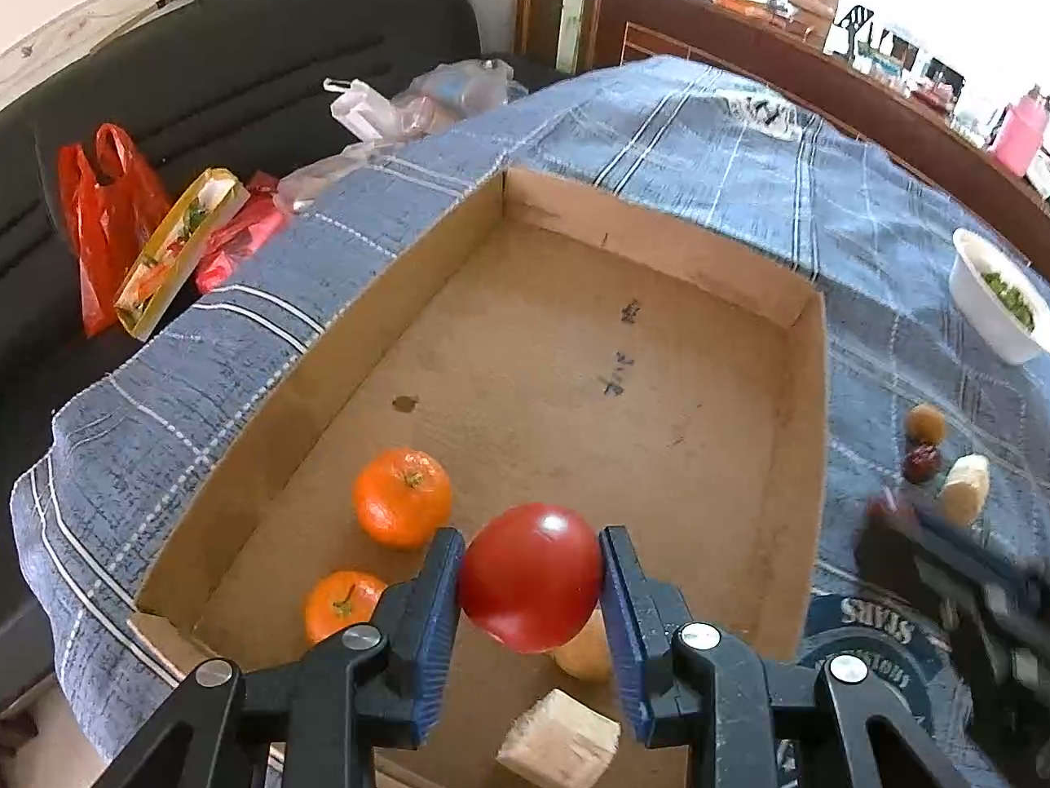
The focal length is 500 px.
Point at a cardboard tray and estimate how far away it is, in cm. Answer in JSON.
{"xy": [574, 346], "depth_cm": 24.8}
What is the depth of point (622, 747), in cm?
14.8
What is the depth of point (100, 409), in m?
0.192
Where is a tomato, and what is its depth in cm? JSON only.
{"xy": [533, 570], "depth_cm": 10.0}
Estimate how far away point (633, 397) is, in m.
0.233
